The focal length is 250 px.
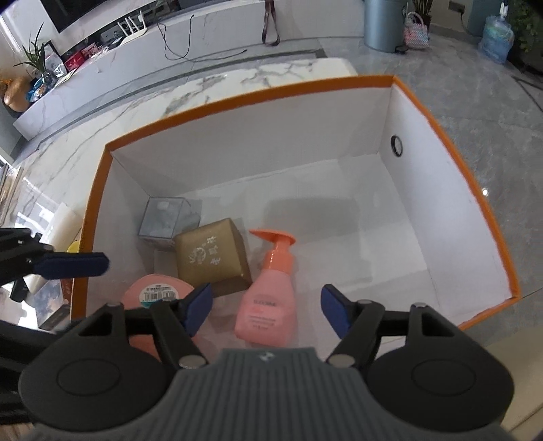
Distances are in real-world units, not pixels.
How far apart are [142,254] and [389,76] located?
1.007 feet

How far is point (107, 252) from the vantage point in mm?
193

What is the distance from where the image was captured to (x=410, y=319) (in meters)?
0.08

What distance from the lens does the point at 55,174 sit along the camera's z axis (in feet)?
1.38

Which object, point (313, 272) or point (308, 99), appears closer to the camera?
point (308, 99)

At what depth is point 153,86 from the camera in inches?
50.94

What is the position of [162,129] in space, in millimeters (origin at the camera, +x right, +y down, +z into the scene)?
(-98, -93, 212)

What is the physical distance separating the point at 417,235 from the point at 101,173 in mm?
319

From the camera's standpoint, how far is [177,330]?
7.2 cm

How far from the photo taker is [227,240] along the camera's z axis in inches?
8.58

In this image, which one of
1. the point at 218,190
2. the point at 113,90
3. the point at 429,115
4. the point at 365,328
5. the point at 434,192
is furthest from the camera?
the point at 113,90

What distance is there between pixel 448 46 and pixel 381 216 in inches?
78.82

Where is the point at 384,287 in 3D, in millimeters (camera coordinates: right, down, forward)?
(111, 56, 220)

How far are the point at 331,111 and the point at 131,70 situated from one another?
1.80 metres

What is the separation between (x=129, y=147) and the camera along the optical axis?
0.22 metres

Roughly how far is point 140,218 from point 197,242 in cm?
9.3

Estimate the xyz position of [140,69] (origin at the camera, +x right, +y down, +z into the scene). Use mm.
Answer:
(-879, -1104, 1342)

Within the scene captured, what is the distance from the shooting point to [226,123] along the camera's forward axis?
0.727 ft

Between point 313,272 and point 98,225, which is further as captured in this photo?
point 313,272

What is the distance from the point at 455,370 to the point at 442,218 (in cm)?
17.5

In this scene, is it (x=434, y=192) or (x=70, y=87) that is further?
(x=70, y=87)

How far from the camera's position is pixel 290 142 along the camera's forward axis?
258 mm

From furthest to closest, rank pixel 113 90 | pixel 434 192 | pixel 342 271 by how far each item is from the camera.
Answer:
pixel 113 90
pixel 342 271
pixel 434 192
